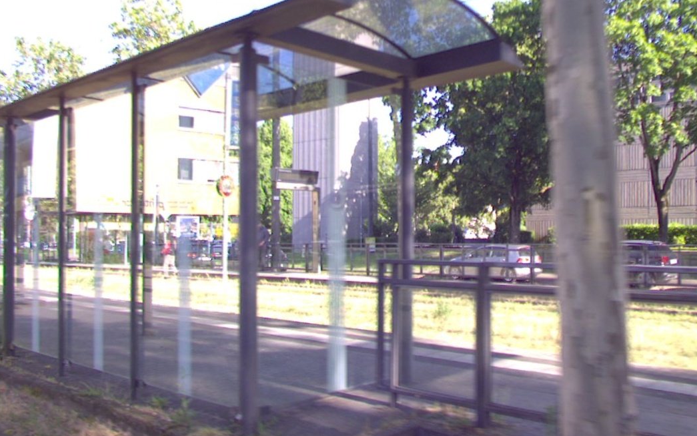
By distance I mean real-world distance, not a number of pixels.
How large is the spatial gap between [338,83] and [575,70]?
7.41 ft

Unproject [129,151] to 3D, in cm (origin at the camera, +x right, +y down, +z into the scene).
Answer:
(-153, -46, 492)

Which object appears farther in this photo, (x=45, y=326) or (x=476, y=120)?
(x=476, y=120)

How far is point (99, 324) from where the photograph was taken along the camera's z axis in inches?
355

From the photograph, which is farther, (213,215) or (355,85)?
(213,215)

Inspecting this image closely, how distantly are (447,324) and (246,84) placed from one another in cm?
705

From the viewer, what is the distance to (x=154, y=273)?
80.8 ft

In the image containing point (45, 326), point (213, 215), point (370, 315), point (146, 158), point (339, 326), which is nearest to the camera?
point (146, 158)

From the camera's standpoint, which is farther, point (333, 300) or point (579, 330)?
point (333, 300)

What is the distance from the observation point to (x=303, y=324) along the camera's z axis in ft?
35.7

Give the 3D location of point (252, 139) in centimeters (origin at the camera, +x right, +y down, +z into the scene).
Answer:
(-55, -45, 397)

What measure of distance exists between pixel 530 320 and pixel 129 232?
7.12m

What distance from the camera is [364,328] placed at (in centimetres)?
1009

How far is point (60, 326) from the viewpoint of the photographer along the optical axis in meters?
8.78

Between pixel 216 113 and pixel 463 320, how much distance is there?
17.1ft

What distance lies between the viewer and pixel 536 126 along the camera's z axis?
2975 centimetres

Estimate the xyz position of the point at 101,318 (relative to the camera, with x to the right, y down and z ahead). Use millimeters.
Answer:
(-3385, 1348, 9619)

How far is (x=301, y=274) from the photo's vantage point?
2081 cm

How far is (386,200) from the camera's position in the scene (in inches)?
2071

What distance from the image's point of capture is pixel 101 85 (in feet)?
130

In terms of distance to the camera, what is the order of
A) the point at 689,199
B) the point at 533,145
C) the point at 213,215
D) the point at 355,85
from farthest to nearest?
the point at 213,215 → the point at 689,199 → the point at 533,145 → the point at 355,85

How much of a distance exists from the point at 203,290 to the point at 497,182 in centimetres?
2591

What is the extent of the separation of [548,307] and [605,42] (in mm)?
10345
